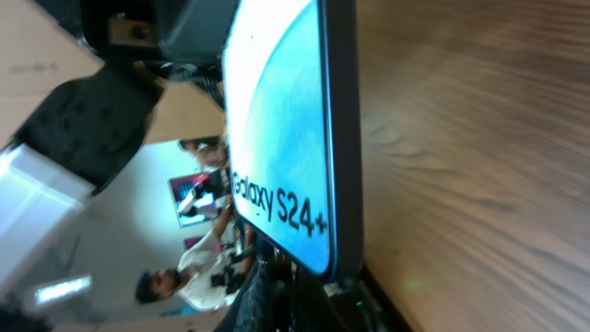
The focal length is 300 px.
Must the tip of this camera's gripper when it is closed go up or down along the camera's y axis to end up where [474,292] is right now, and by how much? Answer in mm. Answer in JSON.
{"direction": "down", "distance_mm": 66}

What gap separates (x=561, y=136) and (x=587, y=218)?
1.72 inches

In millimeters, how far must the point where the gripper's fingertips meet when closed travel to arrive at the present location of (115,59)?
112

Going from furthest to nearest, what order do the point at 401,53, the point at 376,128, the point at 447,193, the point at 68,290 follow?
the point at 68,290, the point at 376,128, the point at 401,53, the point at 447,193

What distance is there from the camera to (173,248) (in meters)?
3.46

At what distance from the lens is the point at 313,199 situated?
0.207 feet

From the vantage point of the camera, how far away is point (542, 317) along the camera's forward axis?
0.609 ft

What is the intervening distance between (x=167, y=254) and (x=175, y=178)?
3.237 ft

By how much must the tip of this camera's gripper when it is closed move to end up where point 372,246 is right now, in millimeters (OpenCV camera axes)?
(102, 68, 281)

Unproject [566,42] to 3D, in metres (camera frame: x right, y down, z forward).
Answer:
(0.137, -0.061, 0.149)

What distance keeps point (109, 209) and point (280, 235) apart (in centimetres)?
385.4

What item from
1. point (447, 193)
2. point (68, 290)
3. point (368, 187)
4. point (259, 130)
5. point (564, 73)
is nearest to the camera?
point (259, 130)

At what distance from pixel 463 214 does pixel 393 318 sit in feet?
0.58

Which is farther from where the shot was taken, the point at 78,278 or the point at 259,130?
the point at 78,278

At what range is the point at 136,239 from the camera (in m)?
3.42

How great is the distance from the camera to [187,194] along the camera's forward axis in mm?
3053

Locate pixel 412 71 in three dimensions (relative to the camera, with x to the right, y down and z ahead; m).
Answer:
(0.103, -0.080, 0.255)

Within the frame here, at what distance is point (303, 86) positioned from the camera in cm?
6.2

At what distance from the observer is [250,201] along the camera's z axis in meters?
0.10

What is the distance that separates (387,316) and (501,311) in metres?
0.15

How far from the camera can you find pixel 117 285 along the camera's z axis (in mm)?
3406

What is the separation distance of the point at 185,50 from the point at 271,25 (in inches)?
1.94

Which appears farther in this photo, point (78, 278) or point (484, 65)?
point (78, 278)

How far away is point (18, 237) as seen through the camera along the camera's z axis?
0.20 m

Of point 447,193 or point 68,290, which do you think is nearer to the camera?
point 447,193

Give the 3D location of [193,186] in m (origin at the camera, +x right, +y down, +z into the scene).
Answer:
(-1.011, 0.224, 3.044)

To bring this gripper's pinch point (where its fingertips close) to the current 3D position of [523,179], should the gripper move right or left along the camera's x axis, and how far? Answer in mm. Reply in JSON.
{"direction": "right", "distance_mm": 141}
